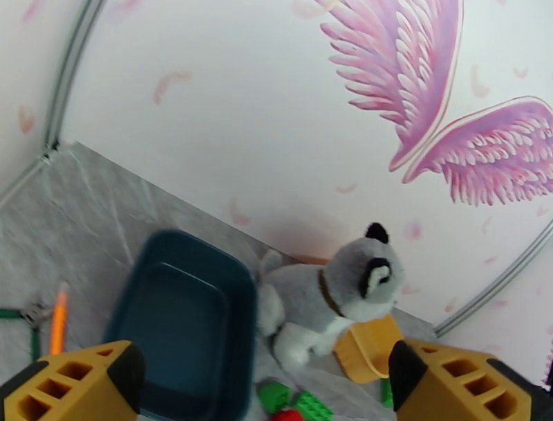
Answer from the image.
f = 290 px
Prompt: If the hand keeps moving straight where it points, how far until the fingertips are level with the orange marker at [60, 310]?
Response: Estimated 11.3 cm.

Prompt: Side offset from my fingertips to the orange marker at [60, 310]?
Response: Close to 23.4 cm left.

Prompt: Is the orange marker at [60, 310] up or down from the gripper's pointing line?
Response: Shift down.

